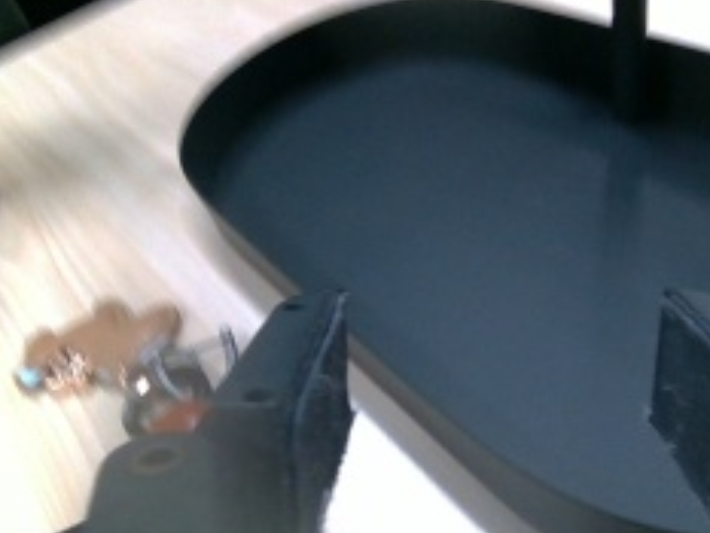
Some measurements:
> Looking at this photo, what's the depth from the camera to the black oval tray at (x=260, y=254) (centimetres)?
roughly 21.1 centimetres
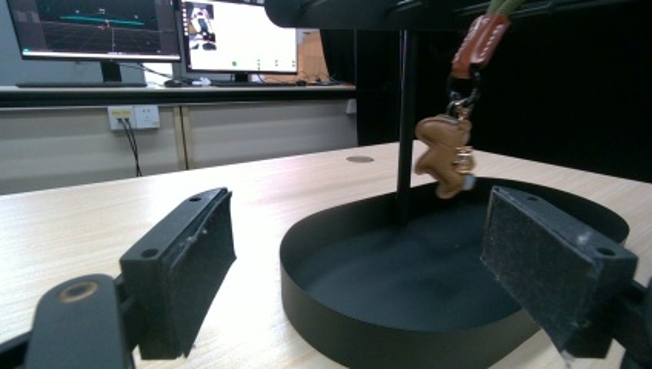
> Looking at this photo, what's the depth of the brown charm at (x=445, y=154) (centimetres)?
roughly 24.9 centimetres
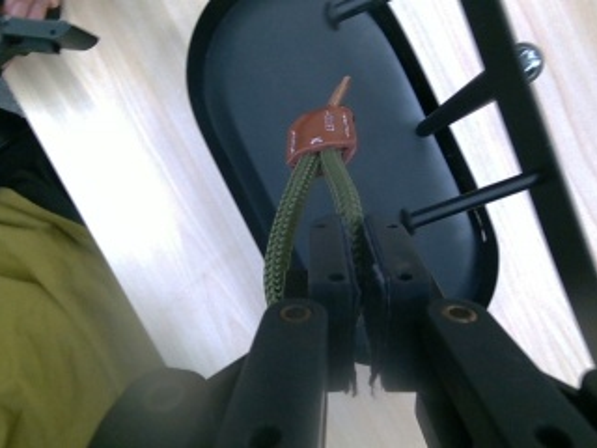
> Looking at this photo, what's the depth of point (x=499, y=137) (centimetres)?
roughly 28.6 centimetres
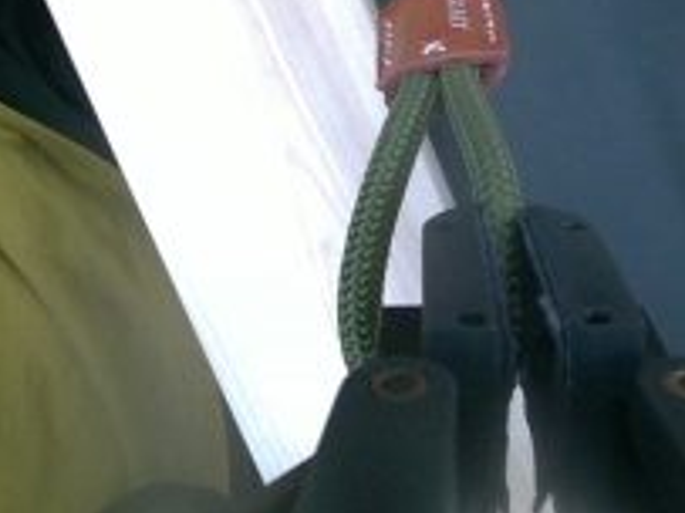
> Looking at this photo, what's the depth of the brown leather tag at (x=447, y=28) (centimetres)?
roughly 14.1 centimetres
